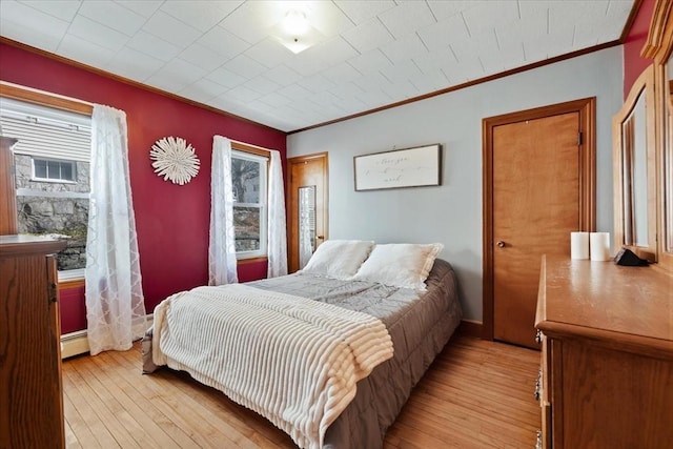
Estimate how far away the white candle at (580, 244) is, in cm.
176.8
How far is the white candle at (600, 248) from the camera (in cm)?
165.0
